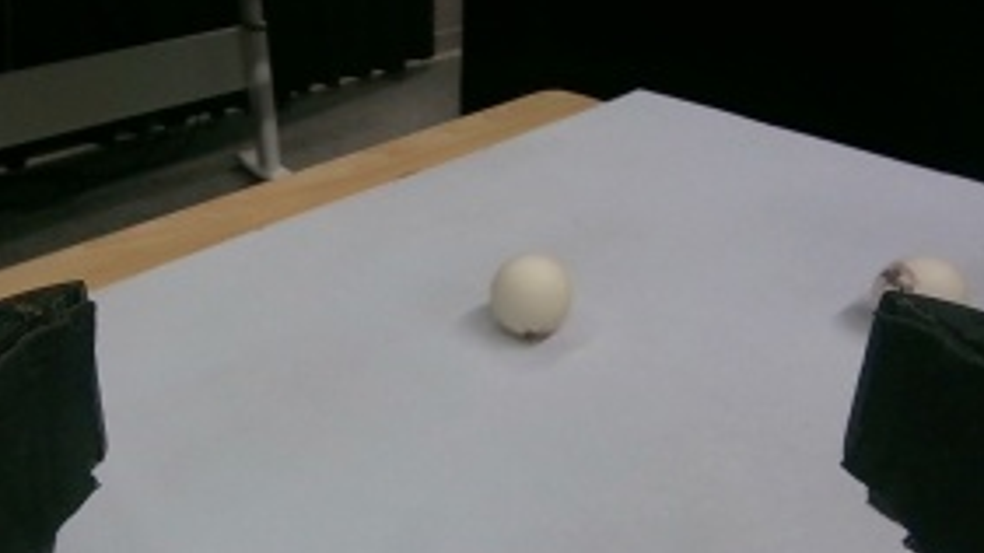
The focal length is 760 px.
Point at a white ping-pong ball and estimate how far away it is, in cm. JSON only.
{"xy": [530, 285], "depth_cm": 35.7}
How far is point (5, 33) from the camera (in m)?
1.739
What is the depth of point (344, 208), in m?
0.499
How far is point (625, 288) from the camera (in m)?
0.413
